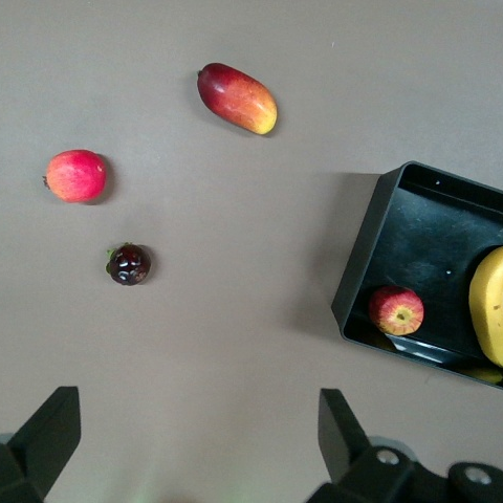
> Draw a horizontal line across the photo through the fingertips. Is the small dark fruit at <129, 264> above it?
Yes.
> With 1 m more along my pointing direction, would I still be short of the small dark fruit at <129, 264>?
No.
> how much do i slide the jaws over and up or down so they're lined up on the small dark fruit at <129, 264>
Left: 0.126 m, up: 0.014 m.
